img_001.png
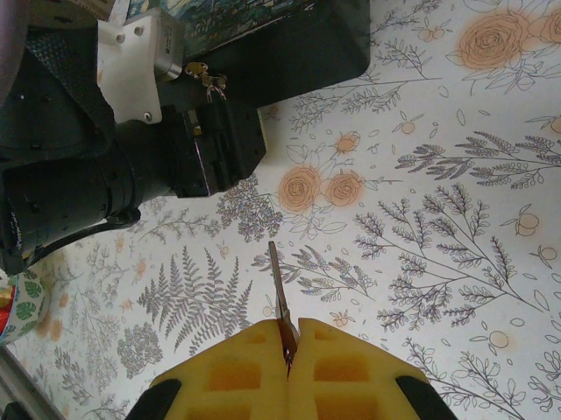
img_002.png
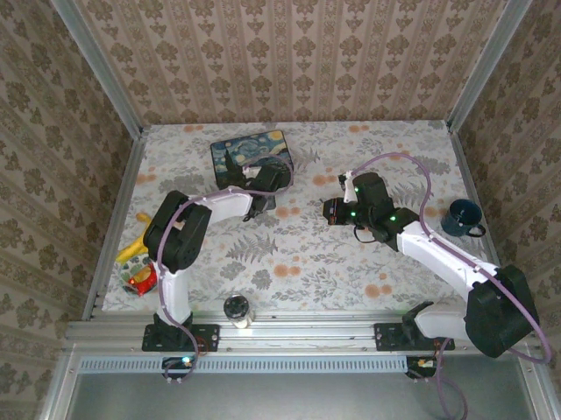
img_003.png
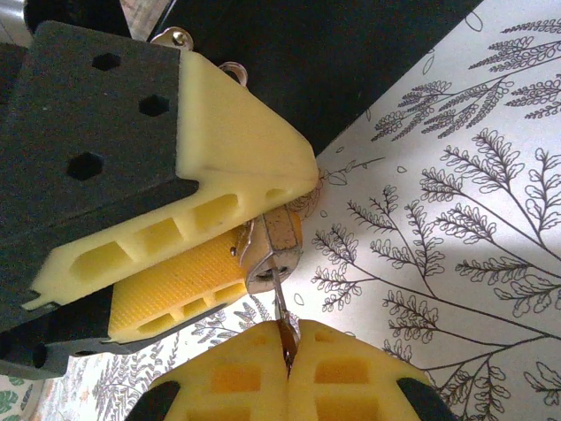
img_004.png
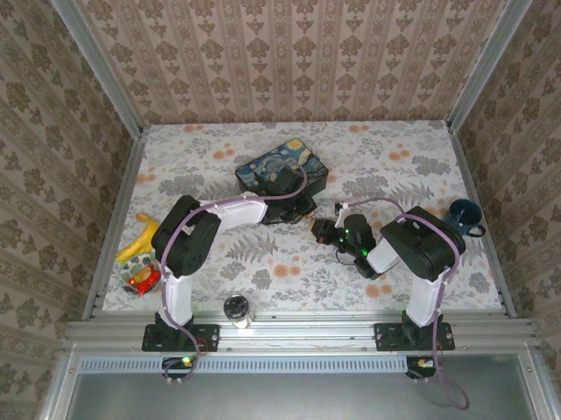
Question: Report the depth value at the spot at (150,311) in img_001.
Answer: 14.1 inches

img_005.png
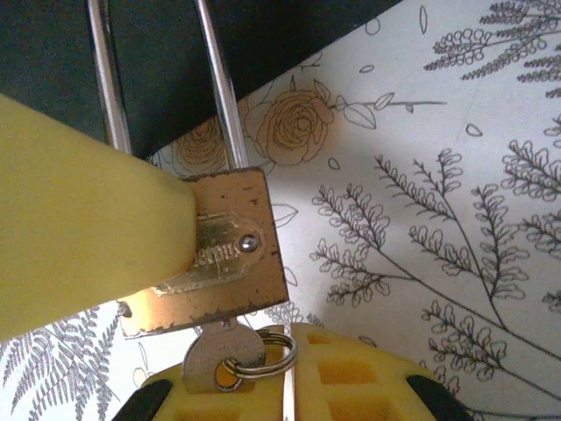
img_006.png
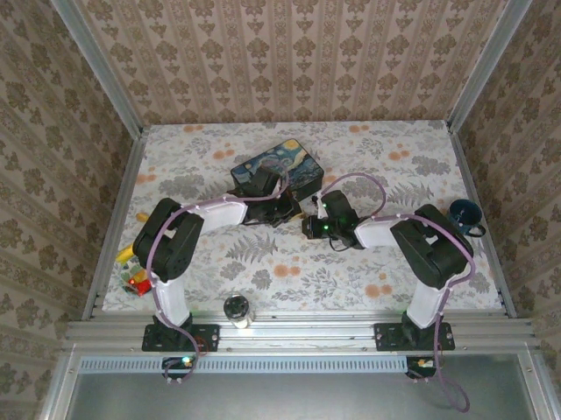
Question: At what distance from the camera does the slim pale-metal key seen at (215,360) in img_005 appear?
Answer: 2.5 inches

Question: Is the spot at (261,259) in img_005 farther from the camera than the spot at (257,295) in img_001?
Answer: no

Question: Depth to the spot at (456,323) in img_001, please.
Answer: 8.0 inches

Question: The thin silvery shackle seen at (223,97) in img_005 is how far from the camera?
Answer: 2.5 inches

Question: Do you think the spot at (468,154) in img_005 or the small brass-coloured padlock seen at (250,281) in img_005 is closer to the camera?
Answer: the small brass-coloured padlock seen at (250,281) in img_005

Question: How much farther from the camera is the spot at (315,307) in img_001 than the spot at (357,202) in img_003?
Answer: 4.8 inches

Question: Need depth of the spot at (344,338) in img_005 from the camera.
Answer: 3.2 inches

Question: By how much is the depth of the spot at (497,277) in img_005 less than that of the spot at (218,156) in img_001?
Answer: 6.5 inches

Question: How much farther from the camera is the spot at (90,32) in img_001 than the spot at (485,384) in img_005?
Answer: 3.1 inches

